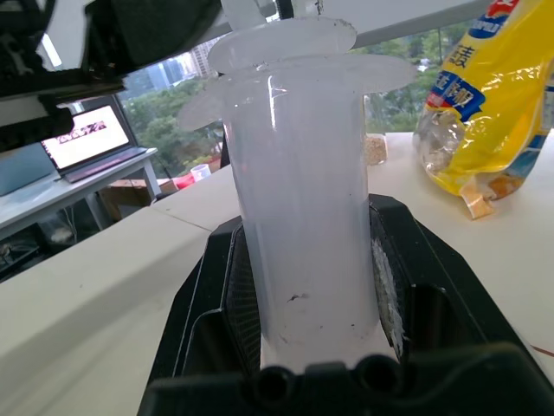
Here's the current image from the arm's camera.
| the syringe at (298, 208) distance to camera | 7.6 cm |
| the point at (512, 137) / the syringe at (298, 208) distance | 31.6 cm |
| the point at (512, 137) depth (from camera) | 30.3 cm |
| the point at (264, 221) observed depth | 7.8 cm |
| closer to camera (the point at (171, 46) vs the point at (522, 152)) | the point at (171, 46) |
| camera depth of the point at (517, 334) | 6.4 cm |
| nearest to cam (the point at (338, 74)|the point at (78, 167)) | the point at (338, 74) |
| dist the point at (78, 167) to the point at (517, 334) | 134.4 cm |
